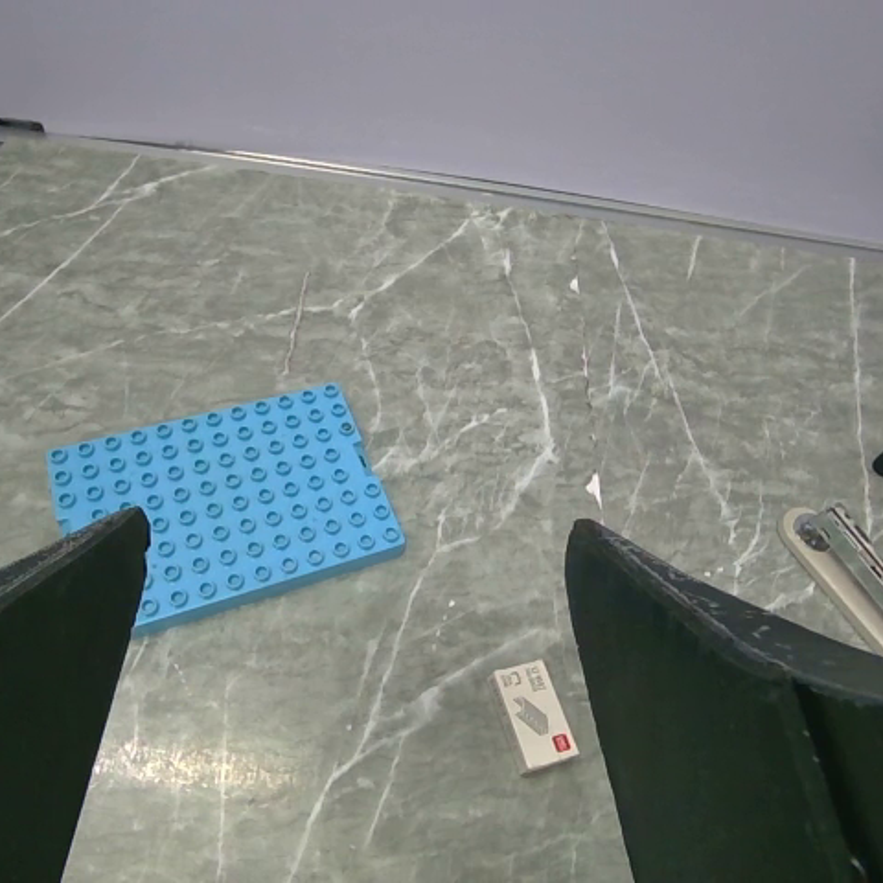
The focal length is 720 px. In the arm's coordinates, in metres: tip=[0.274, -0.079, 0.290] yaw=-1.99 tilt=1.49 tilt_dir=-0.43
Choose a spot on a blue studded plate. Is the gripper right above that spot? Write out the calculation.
Blue studded plate: pixel (262, 497)
Spot straight below the gripper: (294, 778)
Offset right in the picture: about -0.035 m
Offset up in the picture: about 0.154 m
Picture right, in the arm's axes = (cos(yaw), sin(yaw)) = (cos(-1.99), sin(-1.99)) = (-0.407, -0.913)
Picture up, in the arm's axes = (-sin(yaw), cos(yaw)) = (0.913, -0.407)
Move = offset right * picture right + offset up * picture up = -0.035 * (-0.407, -0.913) + 0.154 * (0.913, -0.407) = (0.155, -0.031) m
Goal = tip + move = (0.274, -0.079) + (0.155, -0.031) = (0.429, -0.110) m
Distance to move = sqrt(0.155^2 + (-0.031)^2) = 0.158 m
Lined up (within 0.02 m)? 0.158 >= 0.02, so no
